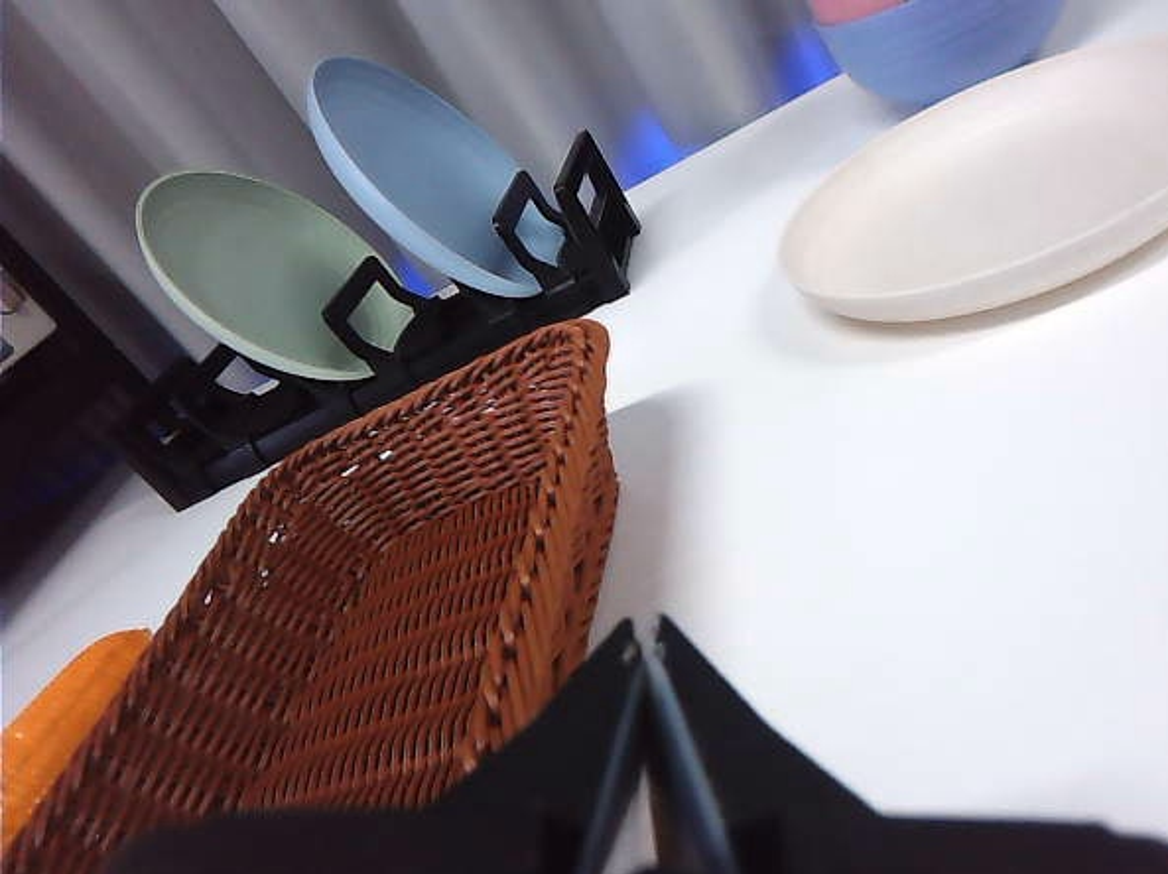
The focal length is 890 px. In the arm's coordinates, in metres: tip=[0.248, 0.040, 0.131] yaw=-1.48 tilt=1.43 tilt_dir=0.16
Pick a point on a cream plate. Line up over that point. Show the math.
Cream plate: at (1025, 174)
Spot straight below the gripper: below the image
Error right in the image ≈ 0.163 m
Error up in the image ≈ 0.338 m
Image right, in the arm's axes = (cos(yaw), sin(yaw)) = (cos(-1.48), sin(-1.48)) = (0.091, -0.996)
Image up, in the arm's axes = (-sin(yaw), cos(yaw)) = (0.996, 0.091)
Move = error right · image right + error up · image up = 0.163 · (0.091, -0.996) + 0.338 · (0.996, 0.091) = (0.351, -0.132) m
Target = tip + move = (0.248, 0.040) + (0.351, -0.132) = (0.599, -0.092) m
Distance to move = √(0.351² + (-0.132)²) = 0.375 m
Already lined up (within 0.02 m)? 0.375 ≥ 0.02, so no
